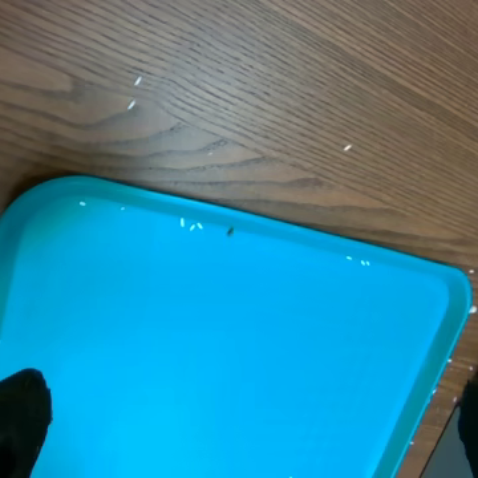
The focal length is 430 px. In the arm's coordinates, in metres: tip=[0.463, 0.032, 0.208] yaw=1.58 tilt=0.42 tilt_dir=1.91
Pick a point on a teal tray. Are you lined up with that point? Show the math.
Teal tray: at (238, 337)
Going straight down, the gripper lands at: (130, 199)
Error right in the picture ≈ 0.075 m
Error up in the picture ≈ -0.120 m
Picture right, in the arm's axes = (cos(yaw), sin(yaw)) = (cos(1.58), sin(1.58)) = (-0.009, 1.000)
Picture up, in the arm's axes = (-sin(yaw), cos(yaw)) = (-1.000, -0.009)
Move = error right × picture right + error up × picture up = 0.075 × (-0.009, 1.000) + (-0.120) × (-1.000, -0.009) = (0.119, 0.076) m
Goal = tip + move = (0.463, 0.032) + (0.119, 0.076) = (0.582, 0.108) m
Distance to move = √(0.119² + 0.076²) = 0.141 m
Lined up (within 0.02 m)? 0.141 ≥ 0.02, so no
